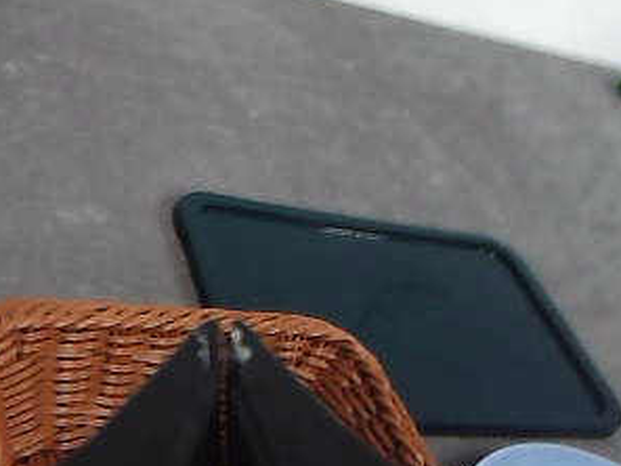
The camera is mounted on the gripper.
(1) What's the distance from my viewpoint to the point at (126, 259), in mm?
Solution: 511
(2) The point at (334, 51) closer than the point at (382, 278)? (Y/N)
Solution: N
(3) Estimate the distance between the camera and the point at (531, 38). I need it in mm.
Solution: 1061
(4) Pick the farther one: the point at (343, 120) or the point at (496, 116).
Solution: point at (496, 116)
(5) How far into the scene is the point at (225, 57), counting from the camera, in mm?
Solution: 734
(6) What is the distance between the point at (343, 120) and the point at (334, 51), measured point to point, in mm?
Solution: 115
